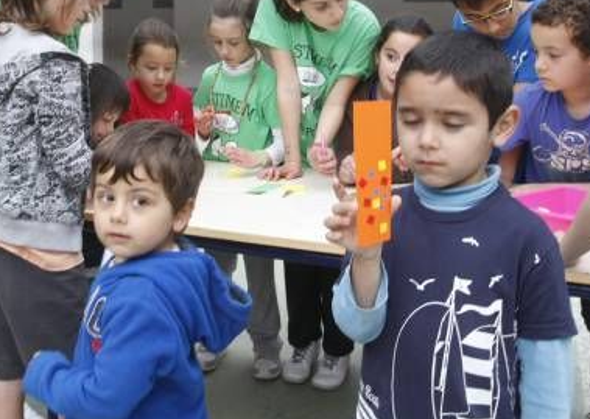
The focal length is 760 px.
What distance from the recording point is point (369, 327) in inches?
49.6

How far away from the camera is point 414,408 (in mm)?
1292

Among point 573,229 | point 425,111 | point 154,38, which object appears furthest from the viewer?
point 154,38

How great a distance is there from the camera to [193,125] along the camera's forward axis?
8.89ft

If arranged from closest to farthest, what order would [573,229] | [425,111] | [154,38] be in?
1. [425,111]
2. [573,229]
3. [154,38]

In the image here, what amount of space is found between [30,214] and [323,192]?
3.32 feet

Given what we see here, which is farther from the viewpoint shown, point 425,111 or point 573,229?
point 573,229

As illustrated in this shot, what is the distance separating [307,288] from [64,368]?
58.3 inches

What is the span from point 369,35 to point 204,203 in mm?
815

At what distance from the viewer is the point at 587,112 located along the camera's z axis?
79.6 inches

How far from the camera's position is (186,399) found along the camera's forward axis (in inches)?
53.2

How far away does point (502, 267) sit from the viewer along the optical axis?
1.21 m

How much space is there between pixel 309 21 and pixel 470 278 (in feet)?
4.87

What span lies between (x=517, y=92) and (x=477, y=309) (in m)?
1.05

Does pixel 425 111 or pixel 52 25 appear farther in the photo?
pixel 52 25

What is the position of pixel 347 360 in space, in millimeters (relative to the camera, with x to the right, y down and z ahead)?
(185, 534, 2824)

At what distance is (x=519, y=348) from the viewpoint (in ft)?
4.11

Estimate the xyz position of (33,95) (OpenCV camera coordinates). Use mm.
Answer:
(-542, -234, 1527)

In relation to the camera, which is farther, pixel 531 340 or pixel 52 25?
pixel 52 25

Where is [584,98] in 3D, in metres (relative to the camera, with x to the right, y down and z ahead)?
(0.75, -0.29, 2.01)

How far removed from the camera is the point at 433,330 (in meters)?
1.26

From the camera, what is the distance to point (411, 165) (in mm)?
1236

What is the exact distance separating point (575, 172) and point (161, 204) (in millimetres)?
1227
